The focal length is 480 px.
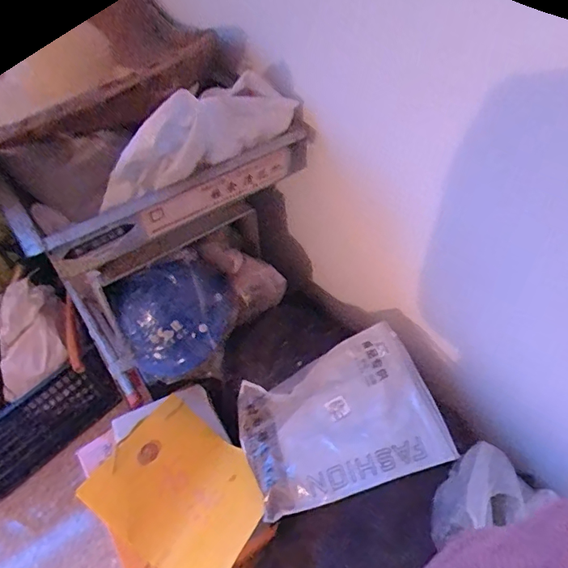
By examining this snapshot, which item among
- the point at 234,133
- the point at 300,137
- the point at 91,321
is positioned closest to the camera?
the point at 234,133

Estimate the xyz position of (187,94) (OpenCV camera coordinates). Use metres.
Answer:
(-0.119, -0.234, 0.589)

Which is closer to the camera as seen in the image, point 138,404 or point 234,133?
point 234,133

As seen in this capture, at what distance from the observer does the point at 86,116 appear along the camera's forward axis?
64.6 cm

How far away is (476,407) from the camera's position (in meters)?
0.76

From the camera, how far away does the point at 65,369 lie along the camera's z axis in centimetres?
115.4

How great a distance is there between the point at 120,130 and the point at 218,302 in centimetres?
31.9

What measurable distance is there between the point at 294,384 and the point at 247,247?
0.956ft

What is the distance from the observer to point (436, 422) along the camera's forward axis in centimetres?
65.3

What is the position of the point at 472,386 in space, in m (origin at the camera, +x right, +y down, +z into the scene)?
(0.300, 0.163, 0.757)

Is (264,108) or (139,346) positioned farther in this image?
(139,346)

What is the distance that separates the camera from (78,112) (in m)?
0.63

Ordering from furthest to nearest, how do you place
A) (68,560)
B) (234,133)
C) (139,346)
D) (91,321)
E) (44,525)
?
(44,525)
(68,560)
(91,321)
(139,346)
(234,133)

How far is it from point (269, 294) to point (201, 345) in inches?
6.52

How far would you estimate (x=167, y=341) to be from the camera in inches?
32.09

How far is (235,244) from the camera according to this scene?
888 mm

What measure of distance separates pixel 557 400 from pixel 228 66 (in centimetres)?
76.3

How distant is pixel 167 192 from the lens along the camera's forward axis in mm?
646

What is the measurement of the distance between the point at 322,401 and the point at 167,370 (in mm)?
292

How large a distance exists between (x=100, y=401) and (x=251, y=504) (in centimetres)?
74.8

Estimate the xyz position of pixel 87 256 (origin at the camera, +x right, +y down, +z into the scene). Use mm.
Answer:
(-268, -38, 652)

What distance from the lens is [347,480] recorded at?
632 mm

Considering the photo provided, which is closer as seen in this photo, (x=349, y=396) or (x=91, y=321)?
(x=349, y=396)
